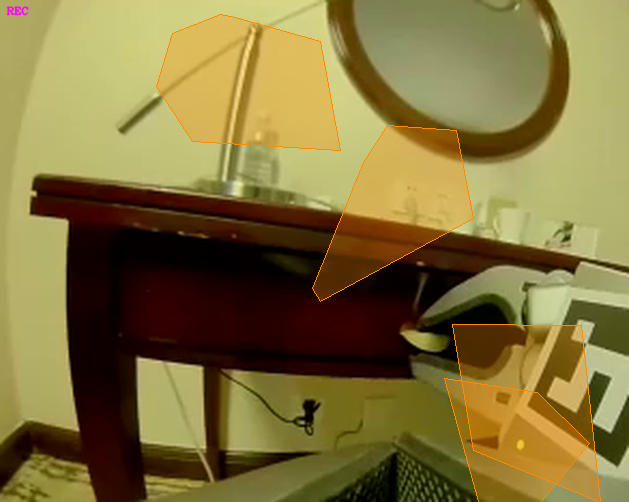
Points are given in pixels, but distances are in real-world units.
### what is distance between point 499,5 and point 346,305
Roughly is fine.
Approximately 113 cm.

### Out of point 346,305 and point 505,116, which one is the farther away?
Point 505,116 is further.

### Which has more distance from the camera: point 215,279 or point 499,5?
I think point 499,5.

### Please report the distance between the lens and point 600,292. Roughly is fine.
Around 10 cm.

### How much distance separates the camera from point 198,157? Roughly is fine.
About 78 cm.

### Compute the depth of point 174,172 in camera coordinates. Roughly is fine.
Roughly 78 cm.

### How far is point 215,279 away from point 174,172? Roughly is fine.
It comes to 63 cm.

